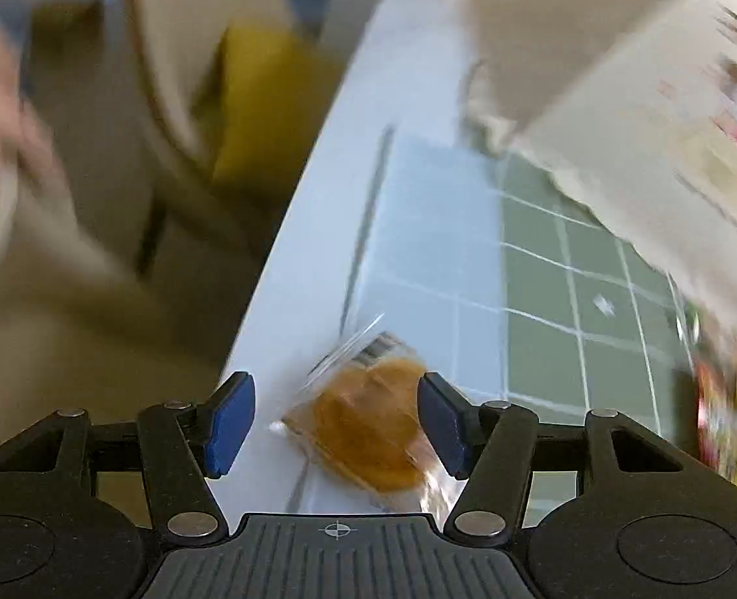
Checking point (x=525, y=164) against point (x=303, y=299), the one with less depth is point (x=303, y=299).
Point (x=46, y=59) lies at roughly 123 cm from the camera.
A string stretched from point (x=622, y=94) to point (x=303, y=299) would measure 29 cm.
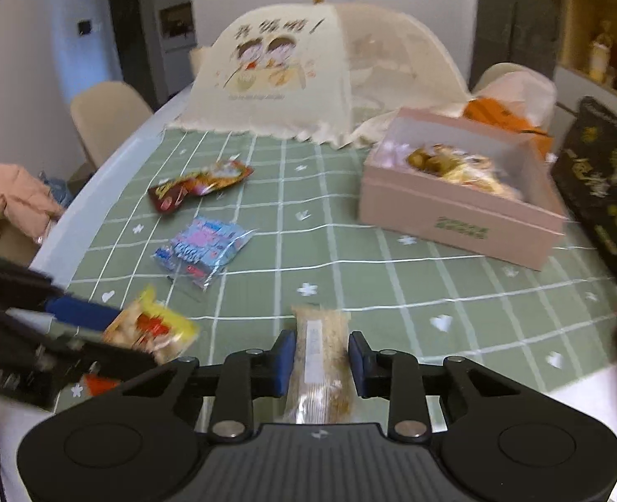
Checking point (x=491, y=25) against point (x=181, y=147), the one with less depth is point (x=181, y=147).
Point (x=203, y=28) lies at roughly 150 cm from the camera.
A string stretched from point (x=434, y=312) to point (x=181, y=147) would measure 47 cm.
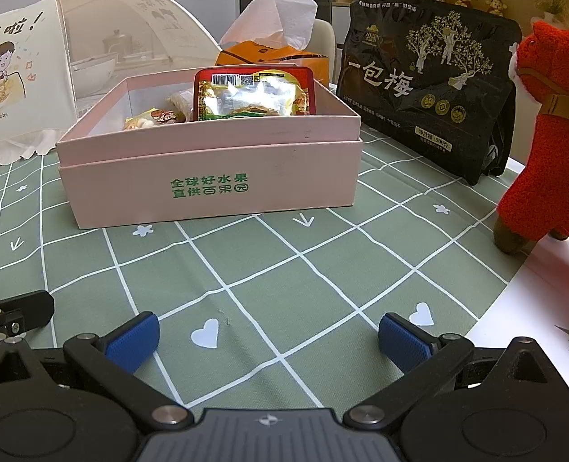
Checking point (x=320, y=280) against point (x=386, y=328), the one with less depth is point (x=386, y=328).
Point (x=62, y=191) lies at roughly 25 cm from the camera.
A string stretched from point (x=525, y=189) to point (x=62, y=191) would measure 36 cm.
